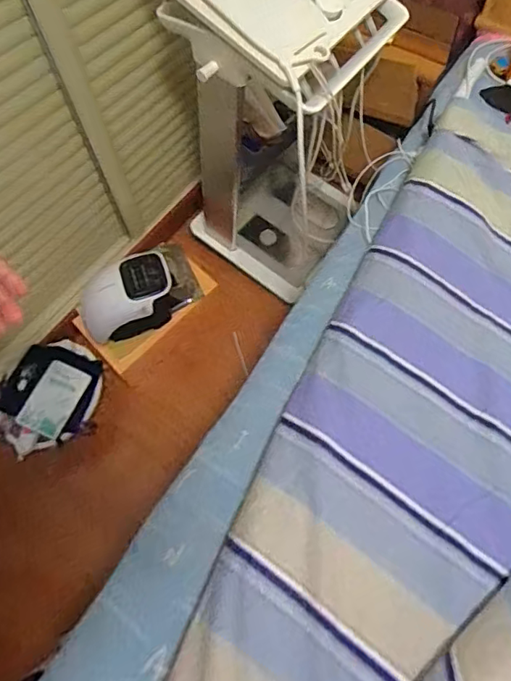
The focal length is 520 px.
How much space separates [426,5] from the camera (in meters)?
1.032

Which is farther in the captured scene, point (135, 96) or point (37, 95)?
point (135, 96)

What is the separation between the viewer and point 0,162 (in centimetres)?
100.4

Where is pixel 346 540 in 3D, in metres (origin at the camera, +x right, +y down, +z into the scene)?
(0.113, 0.205, 0.716)

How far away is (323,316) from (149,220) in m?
0.740

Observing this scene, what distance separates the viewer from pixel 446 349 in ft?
2.552

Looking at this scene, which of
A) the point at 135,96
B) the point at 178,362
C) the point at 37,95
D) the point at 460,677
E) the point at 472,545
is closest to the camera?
the point at 460,677

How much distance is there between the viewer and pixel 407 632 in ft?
2.242

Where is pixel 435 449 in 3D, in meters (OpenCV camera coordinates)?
(0.236, 0.120, 0.744)

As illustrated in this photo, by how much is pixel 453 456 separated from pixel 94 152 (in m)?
0.909

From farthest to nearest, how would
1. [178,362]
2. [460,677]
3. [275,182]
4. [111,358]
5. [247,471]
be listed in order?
1. [275,182]
2. [178,362]
3. [111,358]
4. [247,471]
5. [460,677]

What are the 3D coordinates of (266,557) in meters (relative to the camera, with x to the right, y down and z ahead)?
(0.020, 0.220, 0.722)

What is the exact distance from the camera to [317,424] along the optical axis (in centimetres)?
75.8

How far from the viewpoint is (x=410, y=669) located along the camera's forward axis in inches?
26.54

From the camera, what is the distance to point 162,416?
4.759ft

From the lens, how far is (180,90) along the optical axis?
4.016ft

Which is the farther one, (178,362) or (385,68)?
(178,362)

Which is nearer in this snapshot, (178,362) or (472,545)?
(472,545)

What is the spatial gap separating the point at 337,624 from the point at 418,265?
442 millimetres

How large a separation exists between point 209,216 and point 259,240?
0.160 metres

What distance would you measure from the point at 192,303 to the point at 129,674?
0.719 metres

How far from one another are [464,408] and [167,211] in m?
0.975

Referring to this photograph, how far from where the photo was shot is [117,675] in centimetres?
74.4
